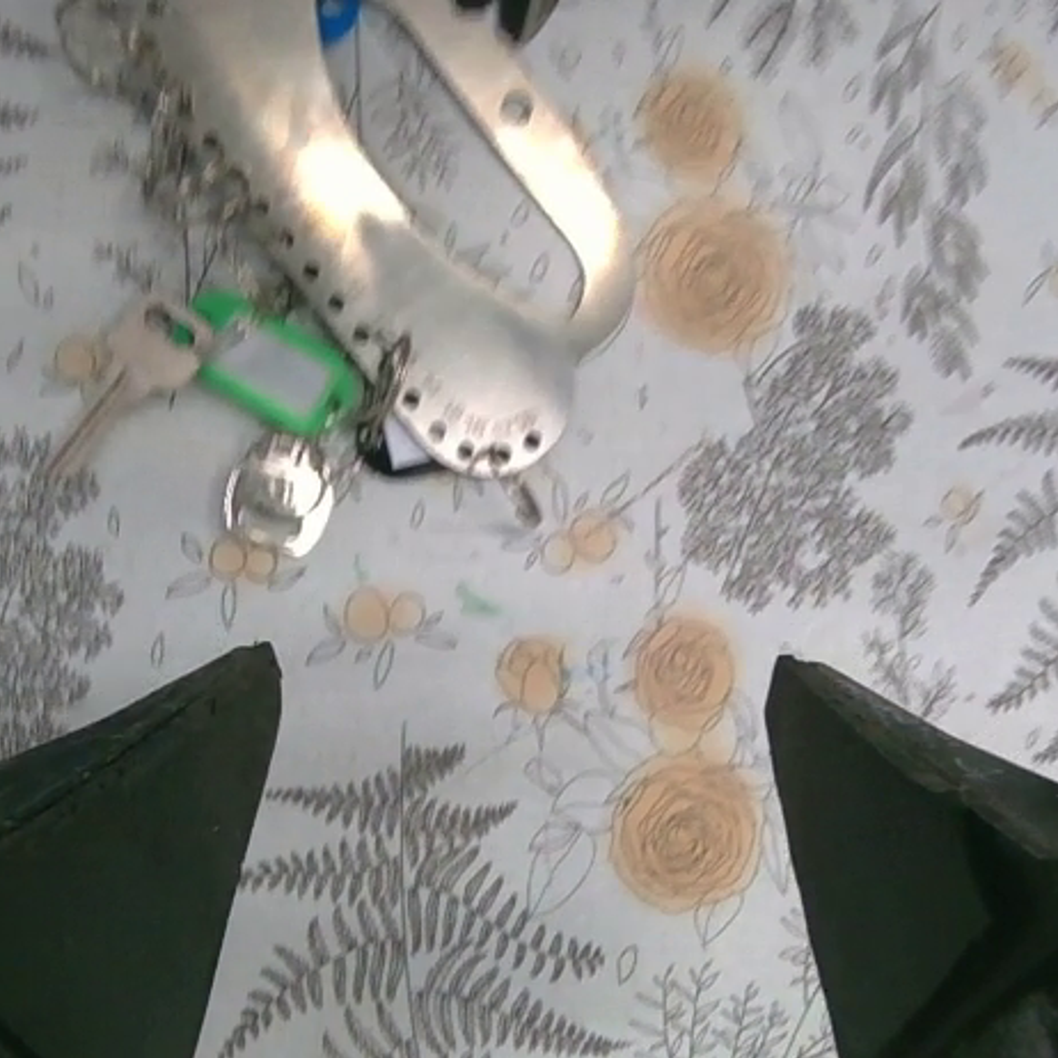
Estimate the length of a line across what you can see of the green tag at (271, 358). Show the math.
Real size ≈ 2.4 cm
Endpoints: (241, 406), (293, 325)
Size in the image = √((293 − 241)² + (406 − 325)²) = 96 px
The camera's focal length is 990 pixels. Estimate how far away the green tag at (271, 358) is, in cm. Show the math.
Distance = focal length × real size ÷ size in the image = 990 × 2.4 ÷ 96 = 24.8 cm
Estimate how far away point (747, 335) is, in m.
0.26
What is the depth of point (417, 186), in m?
0.26
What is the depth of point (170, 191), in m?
0.24
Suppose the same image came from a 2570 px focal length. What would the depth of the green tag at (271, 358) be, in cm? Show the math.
Distance = focal length × real size ÷ size in the image = 2570 × 2.4 ÷ 96 = 64.2 cm
